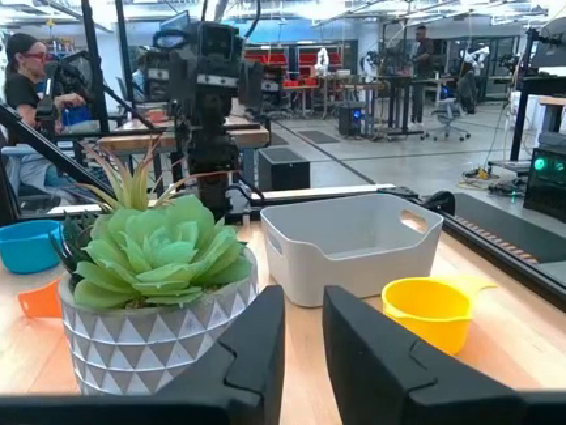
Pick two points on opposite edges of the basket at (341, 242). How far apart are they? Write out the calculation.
Actual size: about 19.8 cm
Edge pixels: (268, 260), (438, 236)
Size in pixels = sqrt((438 - 268)^2 + (260 - 236)^2) = 172 px
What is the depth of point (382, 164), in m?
5.118
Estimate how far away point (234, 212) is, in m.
0.749
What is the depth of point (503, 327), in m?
0.420
